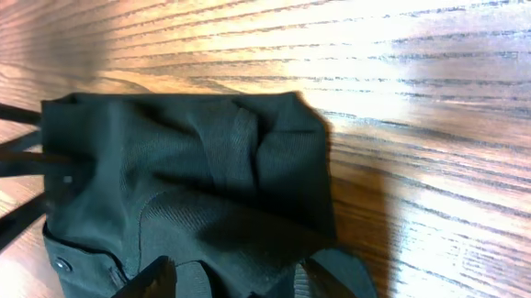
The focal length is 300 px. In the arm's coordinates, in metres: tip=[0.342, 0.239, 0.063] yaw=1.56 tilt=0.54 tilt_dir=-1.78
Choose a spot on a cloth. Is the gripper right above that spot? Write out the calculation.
Cloth: at (230, 155)
Going straight down, the gripper lands at: (295, 204)
Offset right in the image ≈ -0.032 m
Offset up in the image ≈ 0.021 m
Image right, in the arm's axes = (cos(yaw), sin(yaw)) = (cos(1.56), sin(1.56)) = (0.011, 1.000)
Image up, in the arm's axes = (-sin(yaw), cos(yaw)) = (-1.000, 0.011)
Move = offset right × image right + offset up × image up = -0.032 × (0.011, 1.000) + 0.021 × (-1.000, 0.011) = (-0.021, -0.032) m
Goal = tip + move = (0.342, 0.239) + (-0.021, -0.032) = (0.321, 0.207) m
Distance to move = √((-0.021)² + (-0.032)²) = 0.038 m
Lined up (within 0.02 m)? 0.038 ≥ 0.02, so no
